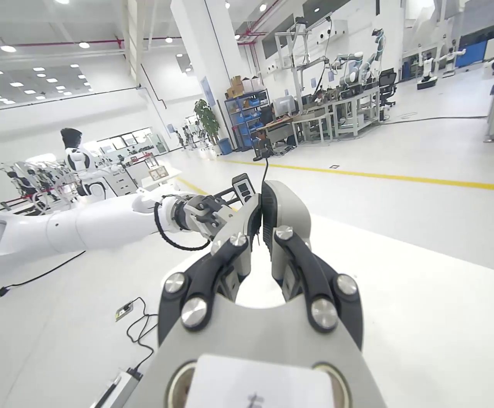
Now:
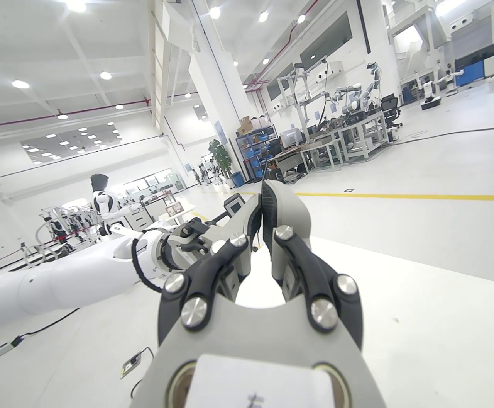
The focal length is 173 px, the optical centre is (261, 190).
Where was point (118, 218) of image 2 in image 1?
[97, 179]
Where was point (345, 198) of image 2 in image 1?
[332, 175]
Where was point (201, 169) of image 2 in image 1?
[185, 131]
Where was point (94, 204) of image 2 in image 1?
[68, 162]
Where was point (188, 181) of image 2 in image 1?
[171, 144]
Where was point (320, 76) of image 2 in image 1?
[322, 36]
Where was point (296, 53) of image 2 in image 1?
[298, 2]
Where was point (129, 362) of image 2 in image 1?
[122, 309]
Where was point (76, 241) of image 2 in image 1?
[49, 199]
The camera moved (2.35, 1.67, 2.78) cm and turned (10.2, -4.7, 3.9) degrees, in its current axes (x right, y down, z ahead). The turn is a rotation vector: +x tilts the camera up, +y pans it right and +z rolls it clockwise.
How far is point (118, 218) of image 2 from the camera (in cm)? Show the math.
In image 1: (97, 179)
Lens distortion: small
With the camera's turn undone = (97, 179) rotated by (-10.2, 4.7, -3.9) degrees = (121, 220)
Parallax in x = 121 - 118 = 3 px, too small to triangulate
Depth by eye: about 249.8 cm
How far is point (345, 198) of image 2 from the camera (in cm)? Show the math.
In image 1: (332, 175)
Lens distortion: small
With the camera's turn undone = (332, 175) rotated by (-10.2, 4.7, -3.9) degrees = (349, 200)
Parallax in x = 349 - 345 = 4 px, too small to triangulate
Depth by eye: about 242.7 cm
